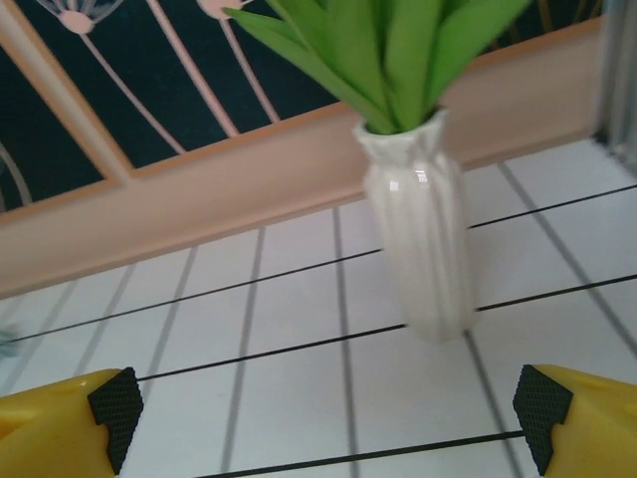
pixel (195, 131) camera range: 47.5 cm.
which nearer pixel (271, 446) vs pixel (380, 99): Pixel (380, 99).
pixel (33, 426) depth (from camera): 6.6 cm.
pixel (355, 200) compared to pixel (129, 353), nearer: Pixel (129, 353).
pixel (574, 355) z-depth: 27.3 cm.
